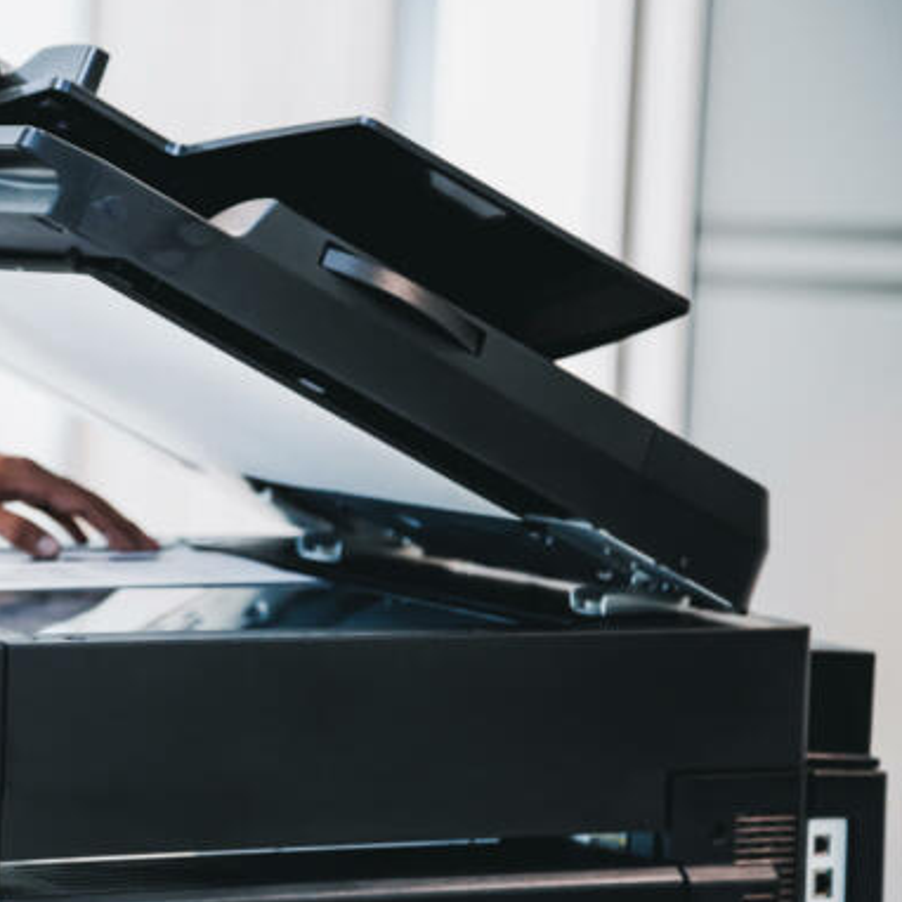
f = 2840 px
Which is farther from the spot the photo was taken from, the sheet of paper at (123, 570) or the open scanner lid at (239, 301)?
sheet of paper

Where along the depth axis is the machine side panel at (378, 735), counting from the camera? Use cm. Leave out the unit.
144.4

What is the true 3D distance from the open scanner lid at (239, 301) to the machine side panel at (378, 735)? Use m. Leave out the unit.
0.238

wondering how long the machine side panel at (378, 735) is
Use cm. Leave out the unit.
40.0

